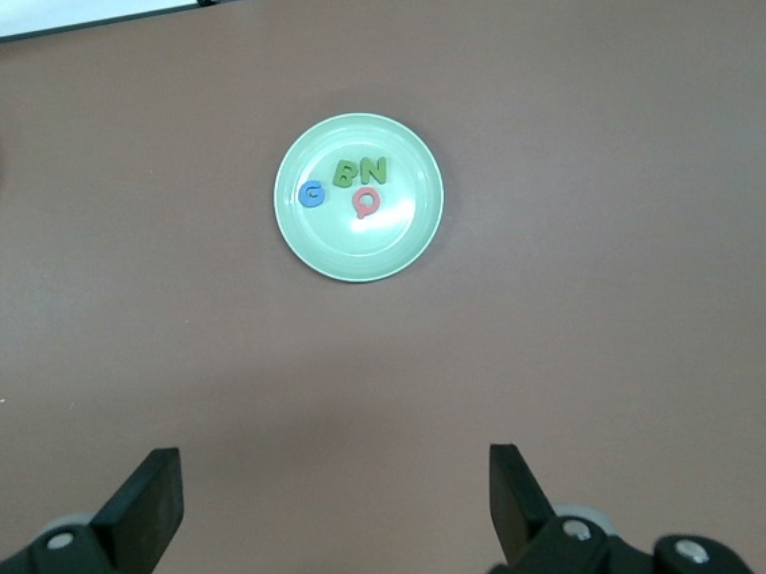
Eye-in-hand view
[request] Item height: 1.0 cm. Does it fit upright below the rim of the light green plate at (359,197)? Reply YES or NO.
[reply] YES
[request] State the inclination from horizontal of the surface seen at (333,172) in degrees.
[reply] 1
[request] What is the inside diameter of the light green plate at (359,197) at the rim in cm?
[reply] 18.3
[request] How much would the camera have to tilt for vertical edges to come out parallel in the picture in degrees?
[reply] 90
